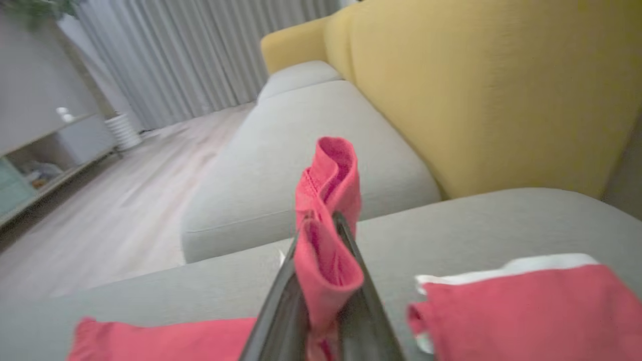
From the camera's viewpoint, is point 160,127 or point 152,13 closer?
point 152,13

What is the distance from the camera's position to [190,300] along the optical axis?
298 mm

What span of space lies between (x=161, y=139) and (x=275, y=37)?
5.505 ft

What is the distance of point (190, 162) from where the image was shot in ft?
6.127

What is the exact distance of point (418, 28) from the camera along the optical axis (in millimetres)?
505

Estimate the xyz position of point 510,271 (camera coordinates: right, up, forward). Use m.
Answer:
(0.155, -0.058, 0.198)

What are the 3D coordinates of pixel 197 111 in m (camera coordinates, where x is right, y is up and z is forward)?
(-1.662, 1.206, 3.296)

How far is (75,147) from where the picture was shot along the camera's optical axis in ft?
6.593

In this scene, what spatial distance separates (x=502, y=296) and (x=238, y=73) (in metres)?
3.573

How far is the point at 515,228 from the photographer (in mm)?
281

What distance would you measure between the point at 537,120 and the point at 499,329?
36.0 cm

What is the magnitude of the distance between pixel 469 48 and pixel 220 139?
7.028ft

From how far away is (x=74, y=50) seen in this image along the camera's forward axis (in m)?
2.302

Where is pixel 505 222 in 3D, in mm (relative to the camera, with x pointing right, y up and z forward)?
(223, -27, 294)

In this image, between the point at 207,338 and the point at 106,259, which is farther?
the point at 106,259

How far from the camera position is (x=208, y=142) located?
2185mm

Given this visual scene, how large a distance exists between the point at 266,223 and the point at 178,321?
0.232m

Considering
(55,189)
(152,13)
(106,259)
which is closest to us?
(106,259)

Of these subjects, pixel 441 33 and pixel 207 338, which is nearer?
pixel 207 338

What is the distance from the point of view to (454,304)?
0.584 ft

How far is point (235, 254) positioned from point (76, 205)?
215.7 cm

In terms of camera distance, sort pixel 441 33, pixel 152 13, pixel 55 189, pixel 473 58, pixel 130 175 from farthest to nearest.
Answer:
pixel 152 13
pixel 55 189
pixel 130 175
pixel 441 33
pixel 473 58

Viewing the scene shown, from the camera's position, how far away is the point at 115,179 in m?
2.003
